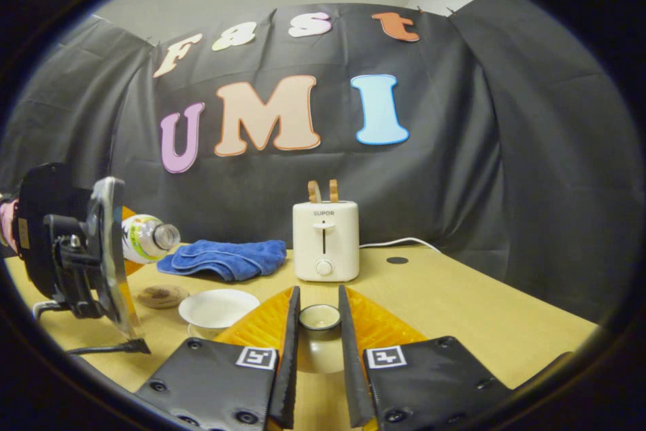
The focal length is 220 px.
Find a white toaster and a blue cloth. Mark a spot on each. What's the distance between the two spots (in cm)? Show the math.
White toaster: pixel (325, 220), depth ≈ 41.8 cm
Blue cloth: pixel (237, 261), depth ≈ 43.1 cm
Offset across the image ≈ 21.8 cm
Depth offset = 43.1 - 41.8 = 1.3 cm
Distance = √(offset across the image² + depth offset²) = √(21.8² + 1.3²) = 21.8 cm
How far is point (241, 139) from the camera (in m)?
0.777
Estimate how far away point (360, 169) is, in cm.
73.5
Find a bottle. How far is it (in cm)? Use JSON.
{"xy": [149, 237], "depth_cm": 21.1}
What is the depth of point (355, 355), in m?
0.066
